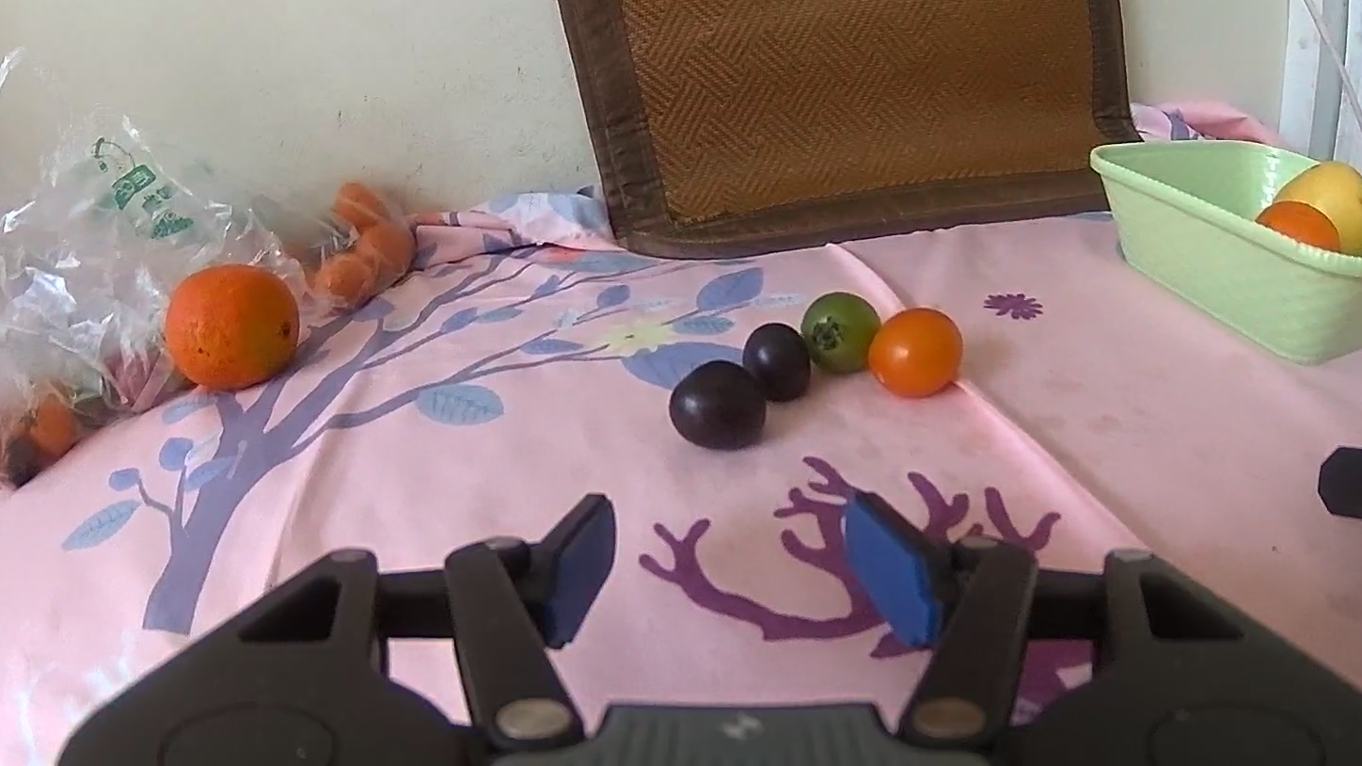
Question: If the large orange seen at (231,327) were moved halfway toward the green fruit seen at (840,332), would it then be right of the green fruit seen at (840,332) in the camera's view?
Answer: no

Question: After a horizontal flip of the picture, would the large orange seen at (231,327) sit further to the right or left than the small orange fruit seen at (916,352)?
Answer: right

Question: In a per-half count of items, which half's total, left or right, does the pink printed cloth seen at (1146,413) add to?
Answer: right

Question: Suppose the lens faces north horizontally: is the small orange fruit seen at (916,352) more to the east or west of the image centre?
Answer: east

